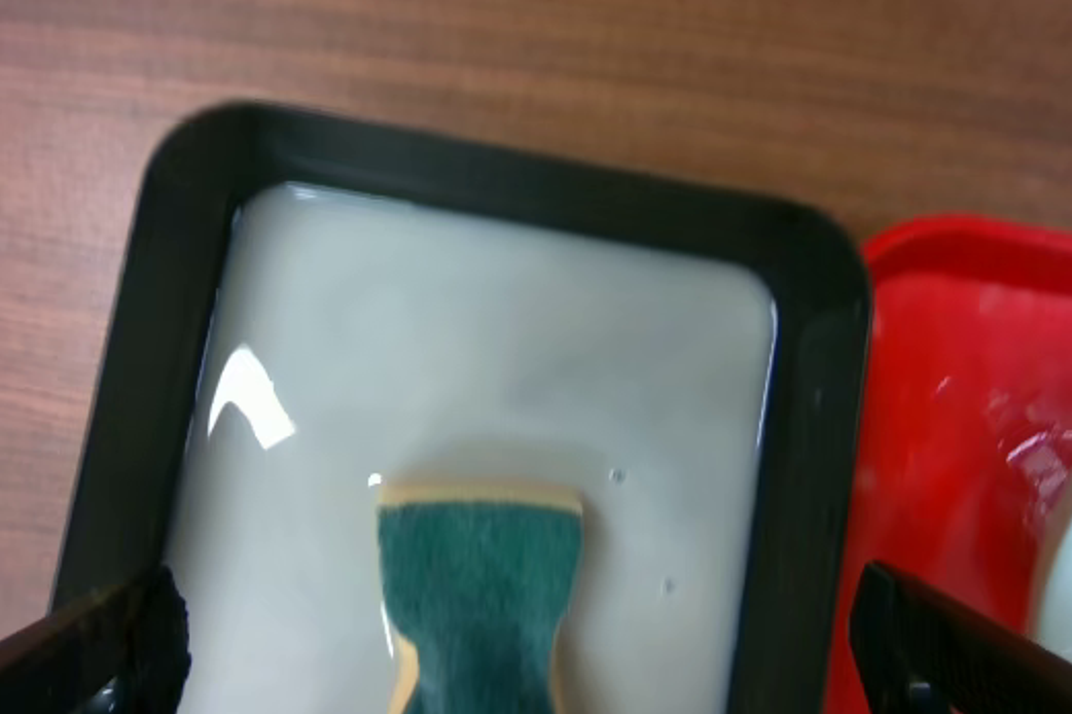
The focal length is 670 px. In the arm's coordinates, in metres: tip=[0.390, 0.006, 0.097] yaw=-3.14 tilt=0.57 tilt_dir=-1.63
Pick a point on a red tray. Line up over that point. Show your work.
Red tray: pixel (1023, 330)
Where the gripper would land: (504, 526)
Error right in the image: about 0.168 m
Error up in the image: about 0.059 m
Image right, in the arm's axes = (cos(yaw), sin(yaw)) = (cos(-3.14), sin(-3.14)) = (-1.000, -0.002)
Image up, in the arm's axes = (-sin(yaw), cos(yaw)) = (0.002, -1.000)
Move = error right * image right + error up * image up = 0.168 * (-1.000, -0.002) + 0.059 * (0.002, -1.000) = (-0.168, -0.059) m
Target = tip + move = (0.390, 0.006) + (-0.168, -0.059) = (0.222, -0.053) m
Distance to move = sqrt((-0.168)^2 + (-0.059)^2) = 0.178 m
Lined up before moving (within 0.02 m)? 0.178 >= 0.02, so no
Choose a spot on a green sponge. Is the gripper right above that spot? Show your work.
Green sponge: pixel (480, 540)
Where the gripper would land: (504, 526)
Error right in the image: about -0.006 m
Error up in the image: about -0.004 m
Image right, in the arm's axes = (cos(yaw), sin(yaw)) = (cos(-3.14), sin(-3.14)) = (-1.000, -0.002)
Image up, in the arm's axes = (-sin(yaw), cos(yaw)) = (0.002, -1.000)
Move = error right * image right + error up * image up = -0.006 * (-1.000, -0.002) + (-0.004) * (0.002, -1.000) = (0.006, 0.004) m
Target = tip + move = (0.390, 0.006) + (0.006, 0.004) = (0.396, 0.010) m
Distance to move = sqrt(0.006^2 + 0.004^2) = 0.007 m
Lined up (within 0.02 m)? 0.007 < 0.02, so yes
